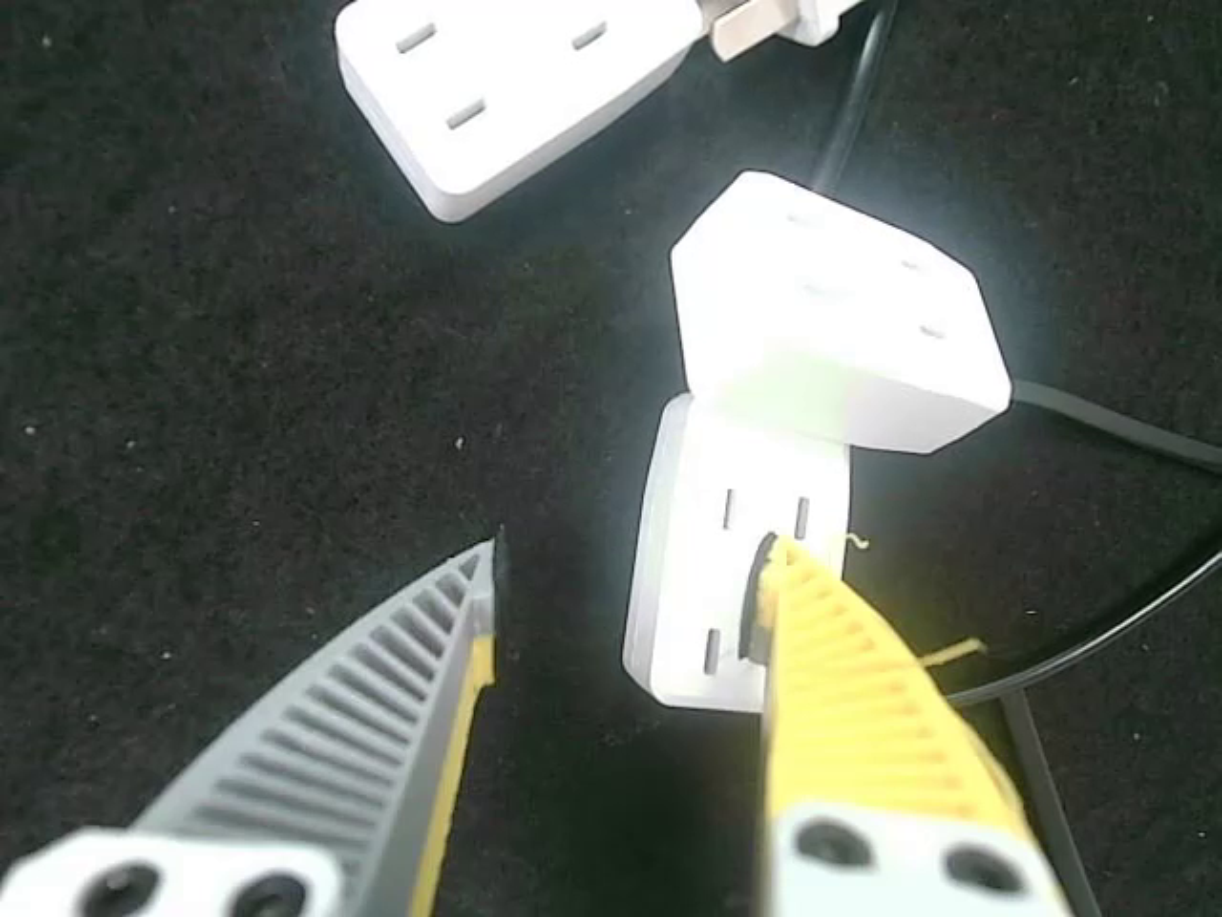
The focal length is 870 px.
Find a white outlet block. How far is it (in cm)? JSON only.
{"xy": [728, 486], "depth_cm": 13.3}
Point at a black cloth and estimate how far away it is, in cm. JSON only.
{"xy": [287, 386], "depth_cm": 14.4}
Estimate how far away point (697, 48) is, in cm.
15.8
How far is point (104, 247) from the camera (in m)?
0.140
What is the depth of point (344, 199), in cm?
14.7
